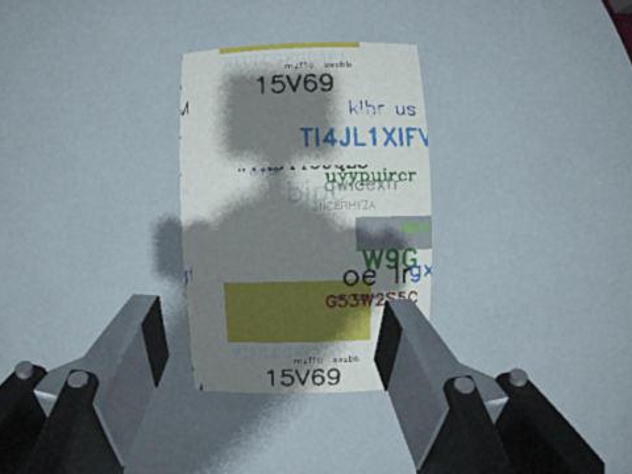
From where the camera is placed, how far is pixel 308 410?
0.214 meters

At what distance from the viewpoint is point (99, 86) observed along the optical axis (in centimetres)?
19.5

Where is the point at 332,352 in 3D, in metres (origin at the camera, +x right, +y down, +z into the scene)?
(0.010, 0.068, 0.200)

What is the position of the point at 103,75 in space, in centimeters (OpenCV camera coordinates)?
(-14.5, -11.3, 19.5)

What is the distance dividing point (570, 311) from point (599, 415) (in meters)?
0.132

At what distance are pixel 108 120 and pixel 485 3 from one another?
0.920 ft

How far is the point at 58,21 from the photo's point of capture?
189 millimetres

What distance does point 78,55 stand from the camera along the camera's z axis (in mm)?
193

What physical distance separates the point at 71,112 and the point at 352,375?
10.21 inches

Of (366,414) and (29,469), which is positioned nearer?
(29,469)

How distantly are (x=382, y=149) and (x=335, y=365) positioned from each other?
0.128 m

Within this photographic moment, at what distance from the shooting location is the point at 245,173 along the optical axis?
192mm

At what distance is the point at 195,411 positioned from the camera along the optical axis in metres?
0.212

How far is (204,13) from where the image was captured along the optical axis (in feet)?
0.639

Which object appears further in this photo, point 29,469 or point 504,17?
point 504,17

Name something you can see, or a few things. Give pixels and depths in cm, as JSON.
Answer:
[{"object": "book", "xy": [300, 211], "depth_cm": 19.4}]

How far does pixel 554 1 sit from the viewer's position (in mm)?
201
